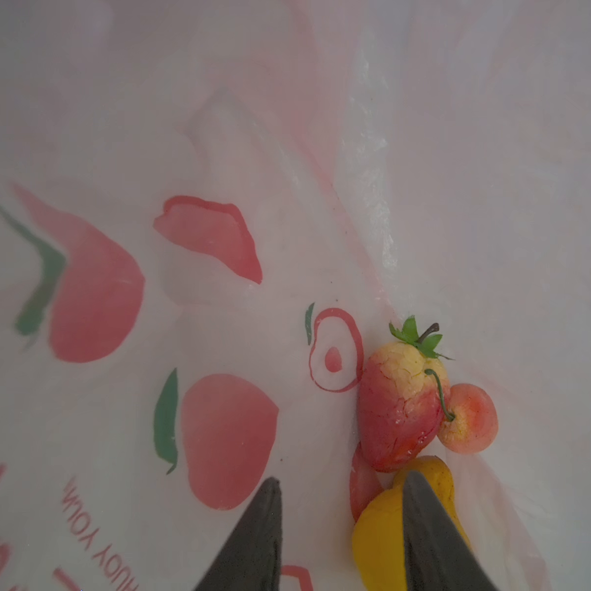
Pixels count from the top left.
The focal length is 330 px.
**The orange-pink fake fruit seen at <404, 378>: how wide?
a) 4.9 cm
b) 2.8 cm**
a)

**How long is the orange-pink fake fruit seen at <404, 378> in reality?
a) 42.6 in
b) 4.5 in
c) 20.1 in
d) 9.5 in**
b)

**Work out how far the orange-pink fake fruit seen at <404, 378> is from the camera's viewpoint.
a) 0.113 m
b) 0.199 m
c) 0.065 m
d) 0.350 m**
b)

